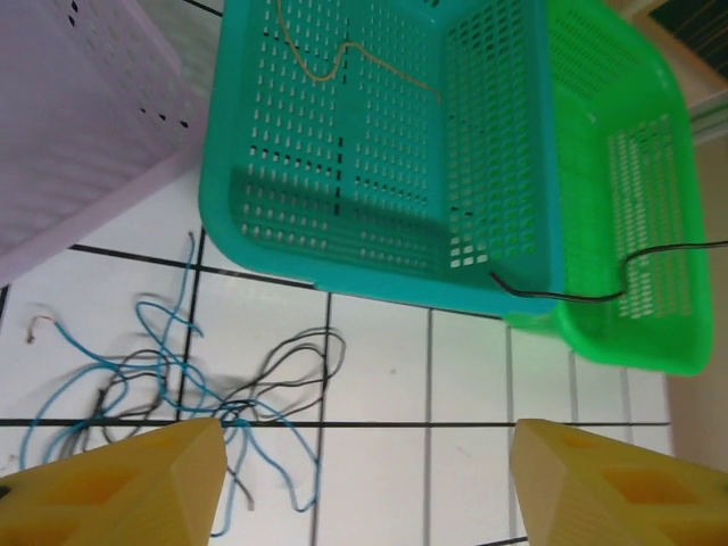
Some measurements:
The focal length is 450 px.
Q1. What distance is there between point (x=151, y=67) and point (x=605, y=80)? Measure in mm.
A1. Approximately 523 millimetres.

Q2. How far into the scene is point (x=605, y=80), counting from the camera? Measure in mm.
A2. Close to 544 millimetres.

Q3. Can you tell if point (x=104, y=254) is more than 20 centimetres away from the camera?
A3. Yes

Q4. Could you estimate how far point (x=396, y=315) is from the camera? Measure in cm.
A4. 37.8 centimetres, roughly.

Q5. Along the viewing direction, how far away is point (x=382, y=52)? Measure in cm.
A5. Approximately 42.0 centimetres.

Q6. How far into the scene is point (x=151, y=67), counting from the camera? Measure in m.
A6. Roughly 0.249 metres.

